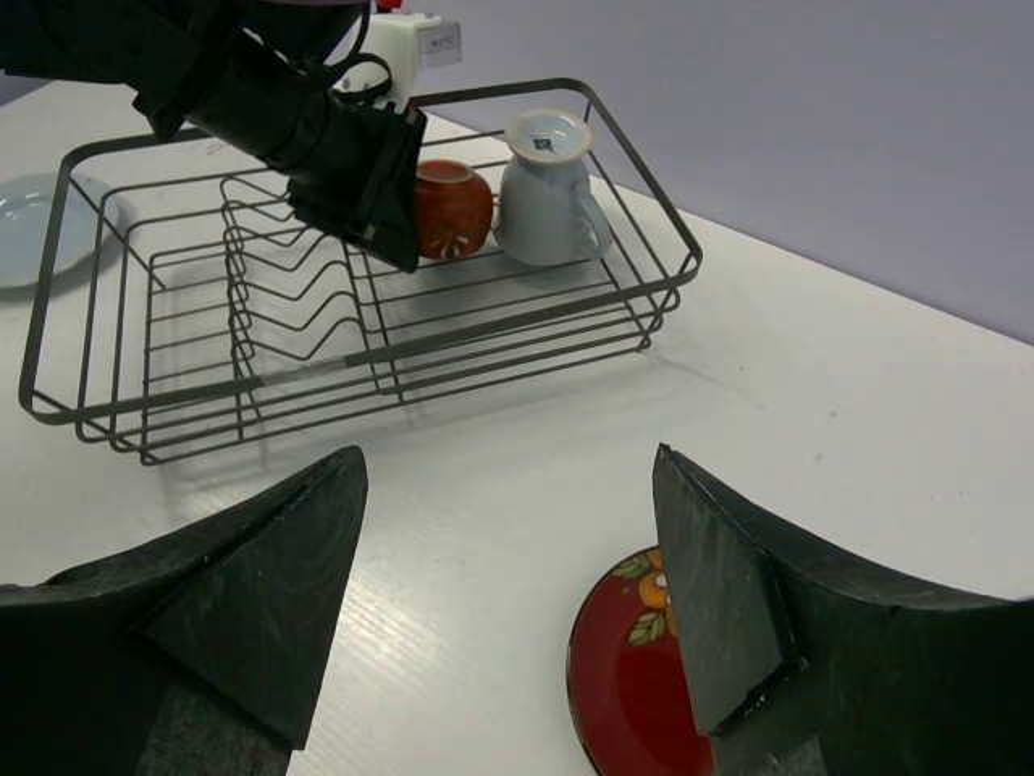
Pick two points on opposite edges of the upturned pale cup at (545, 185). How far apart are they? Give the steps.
True size ≈ 12.0 cm
Edge pixels: (535, 110), (557, 263)
Apparent size = √((557 - 535)² + (263 - 110)²) = 155 px
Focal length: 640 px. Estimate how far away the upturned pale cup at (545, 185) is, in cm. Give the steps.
Distance = focal length · true size / apparent size = 640 · 12.0 / 155 = 49.5 cm
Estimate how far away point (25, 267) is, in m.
0.525
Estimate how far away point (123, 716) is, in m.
0.064
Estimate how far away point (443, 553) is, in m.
0.406
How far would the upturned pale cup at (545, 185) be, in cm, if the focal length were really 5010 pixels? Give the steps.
Distance = focal length · true size / apparent size = 5010 · 12.0 / 155 = 387.9 cm
